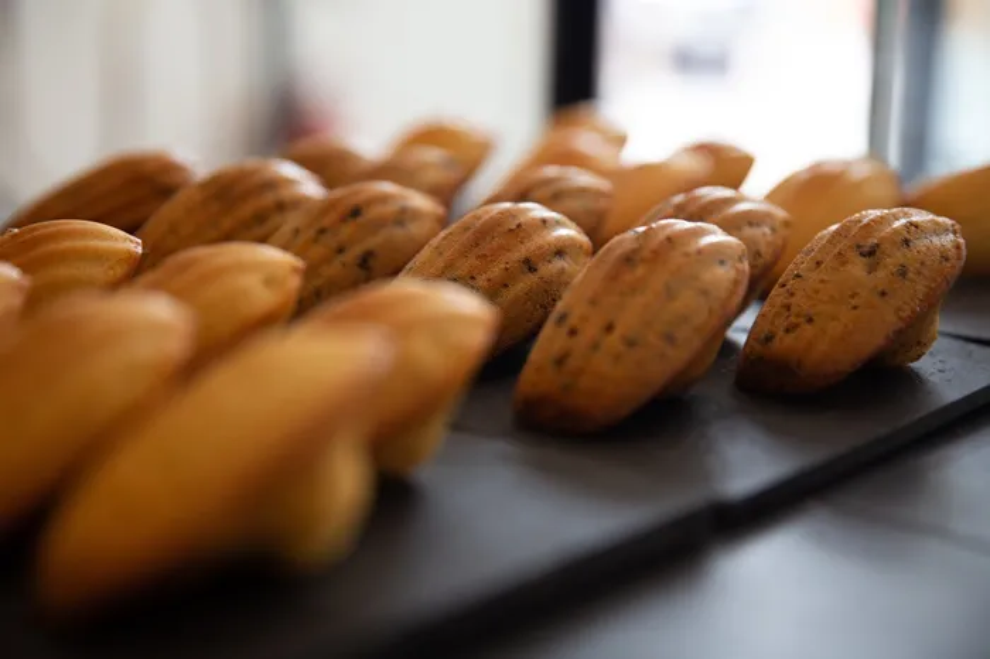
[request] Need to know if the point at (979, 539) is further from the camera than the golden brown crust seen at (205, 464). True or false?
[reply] True
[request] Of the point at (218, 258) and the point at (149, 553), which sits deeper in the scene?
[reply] point at (218, 258)
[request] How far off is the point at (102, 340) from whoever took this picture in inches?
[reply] 12.2
